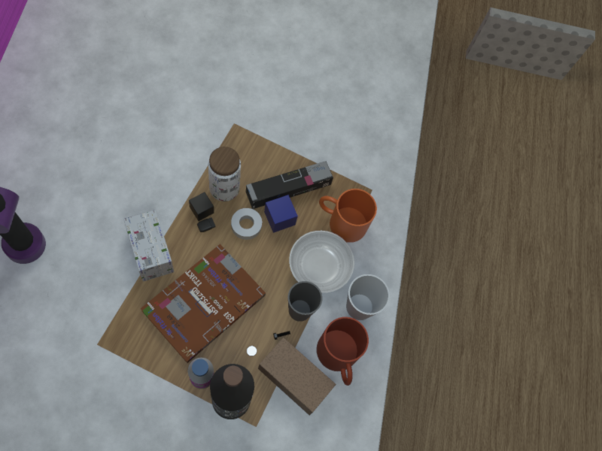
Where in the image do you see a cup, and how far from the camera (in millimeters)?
[366,297], 1402 millimeters

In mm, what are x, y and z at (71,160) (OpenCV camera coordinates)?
(-505, -143, 1450)

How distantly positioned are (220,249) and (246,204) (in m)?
0.128

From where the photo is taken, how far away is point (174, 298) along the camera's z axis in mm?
1340

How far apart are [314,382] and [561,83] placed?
1963 millimetres

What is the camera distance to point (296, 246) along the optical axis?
1.406 m

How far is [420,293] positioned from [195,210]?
1125 millimetres

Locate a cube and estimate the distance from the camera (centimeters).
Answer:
(281,213), 139.9 centimeters

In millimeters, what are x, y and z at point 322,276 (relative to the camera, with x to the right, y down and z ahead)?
(46, 109, 1409)

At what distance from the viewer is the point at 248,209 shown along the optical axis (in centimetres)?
143.2

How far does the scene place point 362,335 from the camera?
129.5cm

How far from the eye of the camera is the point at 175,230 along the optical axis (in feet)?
4.645

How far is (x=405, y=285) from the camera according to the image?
228.9cm

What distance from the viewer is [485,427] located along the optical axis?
2.138 metres

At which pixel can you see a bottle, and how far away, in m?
(232, 391), 1.070 m

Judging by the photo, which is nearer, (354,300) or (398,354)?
(354,300)

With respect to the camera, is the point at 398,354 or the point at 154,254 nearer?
the point at 154,254

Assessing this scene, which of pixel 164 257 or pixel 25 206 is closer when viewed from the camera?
pixel 164 257

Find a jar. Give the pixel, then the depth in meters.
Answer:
[224,174], 1.327 meters

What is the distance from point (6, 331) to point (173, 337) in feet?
1.077

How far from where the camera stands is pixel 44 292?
1.337m
